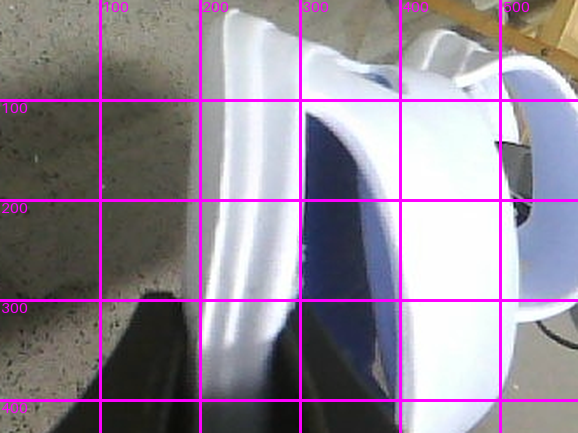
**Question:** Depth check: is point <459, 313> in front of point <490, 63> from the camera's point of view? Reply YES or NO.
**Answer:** YES

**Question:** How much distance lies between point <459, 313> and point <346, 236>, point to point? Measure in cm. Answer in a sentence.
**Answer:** Between point <459, 313> and point <346, 236>, the distance is 2.3cm.

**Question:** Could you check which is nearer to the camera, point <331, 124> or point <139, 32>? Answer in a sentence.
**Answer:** Of point <331, 124> and point <139, 32>, the one in front from the camera's view is point <331, 124>.

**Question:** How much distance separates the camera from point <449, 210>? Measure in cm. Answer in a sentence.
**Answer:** Along the camera's viewing axis, point <449, 210> is 15.5cm out.

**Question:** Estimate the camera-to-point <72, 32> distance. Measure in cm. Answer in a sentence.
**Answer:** Point <72, 32> lies at roughly 42.4cm from the camera.

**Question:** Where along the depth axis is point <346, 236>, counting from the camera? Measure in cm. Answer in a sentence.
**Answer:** Point <346, 236> is at a depth of 16.0cm.

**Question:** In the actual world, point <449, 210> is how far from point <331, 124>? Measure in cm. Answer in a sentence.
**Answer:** Between point <449, 210> and point <331, 124>, the distance is 3.0cm.

